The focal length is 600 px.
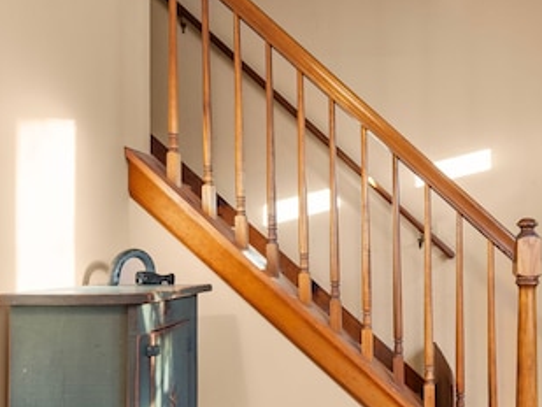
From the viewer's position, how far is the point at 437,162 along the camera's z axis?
309 centimetres

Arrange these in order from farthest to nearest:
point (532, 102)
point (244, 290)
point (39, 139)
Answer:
point (532, 102) → point (244, 290) → point (39, 139)

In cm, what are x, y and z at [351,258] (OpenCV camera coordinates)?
(42, 28, 305)

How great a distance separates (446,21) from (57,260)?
2.38 m

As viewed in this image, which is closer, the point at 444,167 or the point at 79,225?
the point at 79,225

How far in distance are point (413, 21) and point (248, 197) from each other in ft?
4.16

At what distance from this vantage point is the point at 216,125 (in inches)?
129

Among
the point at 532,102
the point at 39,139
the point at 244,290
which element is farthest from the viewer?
the point at 532,102

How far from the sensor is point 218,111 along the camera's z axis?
3.31 meters

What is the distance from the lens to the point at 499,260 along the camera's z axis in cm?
303

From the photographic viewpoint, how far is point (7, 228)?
57.3 inches

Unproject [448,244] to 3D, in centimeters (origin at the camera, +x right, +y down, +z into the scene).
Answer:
(92, 21, 302)

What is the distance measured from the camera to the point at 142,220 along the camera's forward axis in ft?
6.61

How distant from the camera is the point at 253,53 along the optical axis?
3.28m

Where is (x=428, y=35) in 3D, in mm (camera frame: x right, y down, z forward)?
(842, -886, 3159)

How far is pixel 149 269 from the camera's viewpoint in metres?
1.79

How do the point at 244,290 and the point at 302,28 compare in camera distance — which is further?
the point at 302,28

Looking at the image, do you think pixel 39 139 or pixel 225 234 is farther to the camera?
pixel 225 234

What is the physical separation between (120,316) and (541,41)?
269 cm

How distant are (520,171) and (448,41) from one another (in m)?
0.79

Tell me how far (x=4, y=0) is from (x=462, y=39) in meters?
2.32

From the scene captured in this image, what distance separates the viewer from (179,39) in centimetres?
322

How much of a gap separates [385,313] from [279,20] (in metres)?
1.63
